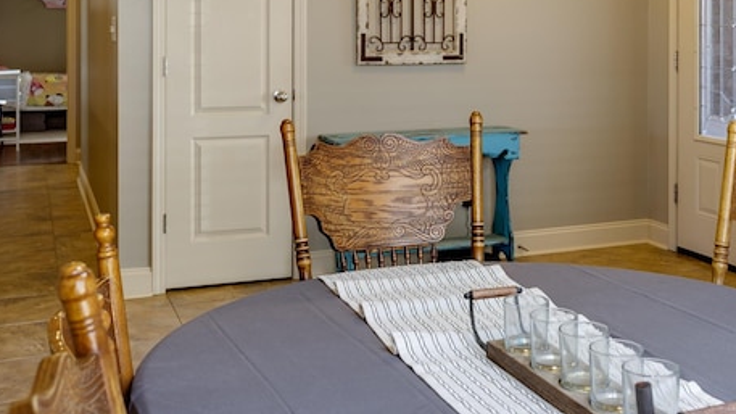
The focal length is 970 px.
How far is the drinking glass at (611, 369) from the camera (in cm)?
129.3
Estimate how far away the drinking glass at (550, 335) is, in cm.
146.0
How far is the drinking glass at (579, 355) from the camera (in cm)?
137.9
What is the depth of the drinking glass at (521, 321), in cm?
152.3
